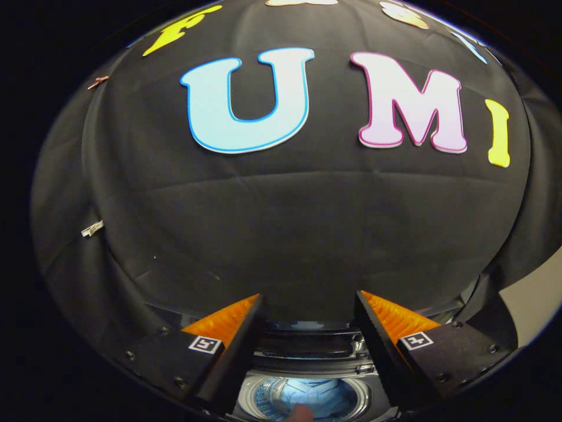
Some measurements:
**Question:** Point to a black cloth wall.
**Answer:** <306, 234>

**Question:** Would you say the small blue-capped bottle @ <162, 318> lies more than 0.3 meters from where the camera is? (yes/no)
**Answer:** no small blue-capped bottle in view

